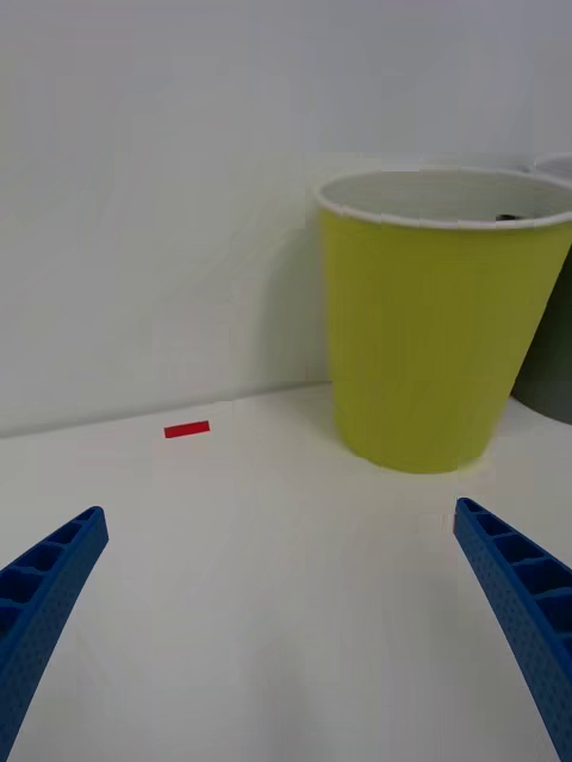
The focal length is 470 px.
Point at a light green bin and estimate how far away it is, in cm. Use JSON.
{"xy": [440, 358], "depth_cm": 34.8}
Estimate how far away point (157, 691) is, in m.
0.28
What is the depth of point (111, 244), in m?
0.40
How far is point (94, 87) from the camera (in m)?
0.34
